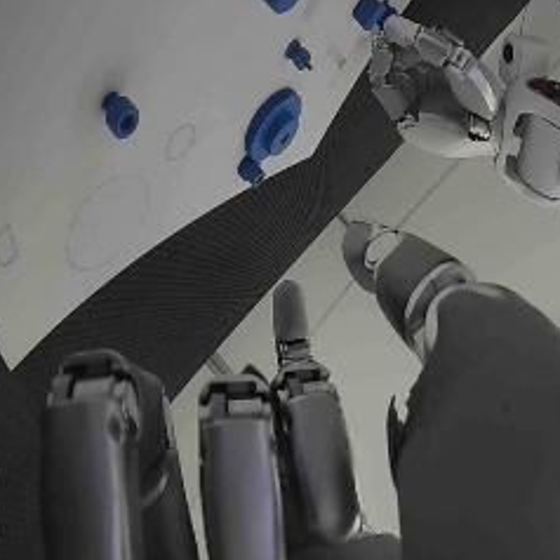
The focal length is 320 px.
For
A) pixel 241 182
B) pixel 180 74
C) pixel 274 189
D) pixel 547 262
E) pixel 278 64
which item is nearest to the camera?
pixel 180 74

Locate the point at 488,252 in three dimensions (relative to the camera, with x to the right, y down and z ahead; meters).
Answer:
(0.888, -0.127, 1.183)

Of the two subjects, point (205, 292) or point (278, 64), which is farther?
point (205, 292)

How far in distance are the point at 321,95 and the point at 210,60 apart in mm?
184

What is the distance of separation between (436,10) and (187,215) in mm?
401

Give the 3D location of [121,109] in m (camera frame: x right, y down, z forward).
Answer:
(-0.076, -0.064, 0.138)

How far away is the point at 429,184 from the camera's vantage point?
3.991 feet

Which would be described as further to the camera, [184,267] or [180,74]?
[184,267]

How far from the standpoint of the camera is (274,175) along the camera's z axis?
0.431 metres

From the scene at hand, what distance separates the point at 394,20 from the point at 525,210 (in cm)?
126.1

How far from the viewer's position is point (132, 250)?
0.265 metres

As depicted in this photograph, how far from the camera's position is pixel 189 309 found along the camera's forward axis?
0.513 metres

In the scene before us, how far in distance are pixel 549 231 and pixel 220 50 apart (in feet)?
4.904

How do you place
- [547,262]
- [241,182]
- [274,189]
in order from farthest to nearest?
[547,262]
[274,189]
[241,182]

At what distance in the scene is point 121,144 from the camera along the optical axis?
0.178 metres

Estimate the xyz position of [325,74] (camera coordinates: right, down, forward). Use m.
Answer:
(0.037, -0.170, 0.308)

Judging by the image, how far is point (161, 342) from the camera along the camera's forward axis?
49.6 centimetres

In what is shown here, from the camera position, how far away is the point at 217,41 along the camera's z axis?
0.178m

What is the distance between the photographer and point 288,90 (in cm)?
27.7

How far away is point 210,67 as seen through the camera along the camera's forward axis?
191 mm

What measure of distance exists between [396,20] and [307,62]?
0.089 metres

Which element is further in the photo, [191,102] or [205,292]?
[205,292]

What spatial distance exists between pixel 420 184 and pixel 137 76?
50.40 inches
